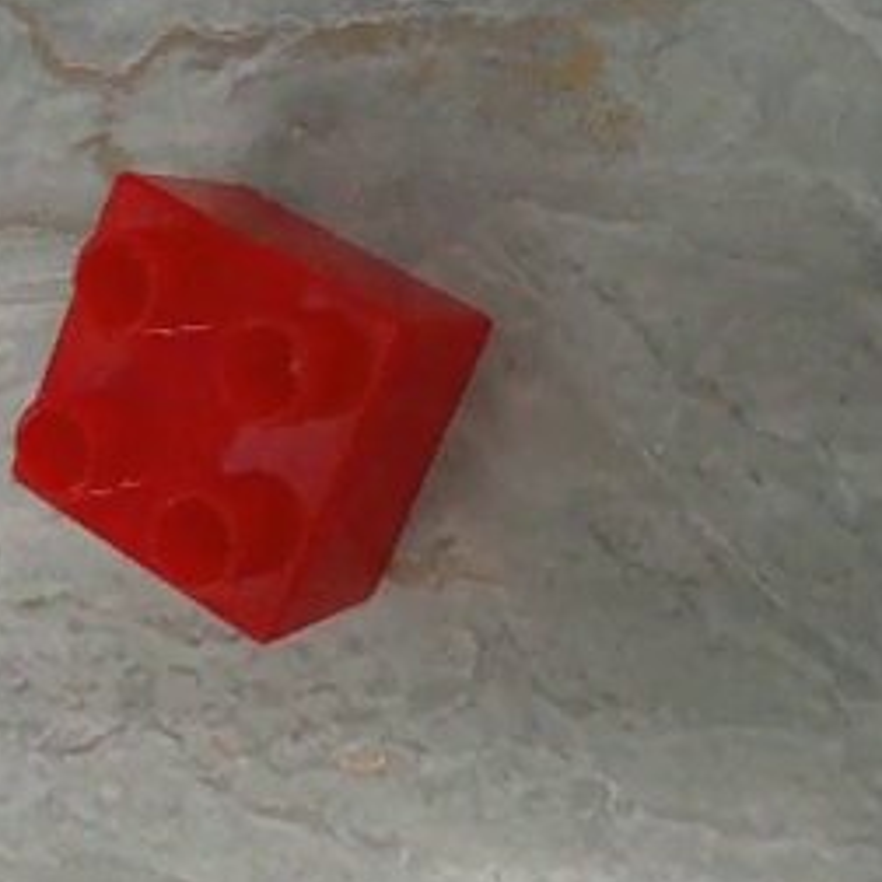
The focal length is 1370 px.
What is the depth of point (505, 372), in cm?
12.8
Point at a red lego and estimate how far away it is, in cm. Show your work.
Location: (253, 383)
Opposite edges: (63, 324), (418, 492)
Size in pixels = √((418 − 63)² + (492 − 324)²) = 393 px
Actual size ≈ 3.6 cm
Distance = focal length × actual size / size in pixels = 1370 × 3.6 / 393 = 12.5 cm
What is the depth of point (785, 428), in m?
0.12
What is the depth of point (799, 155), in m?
0.12
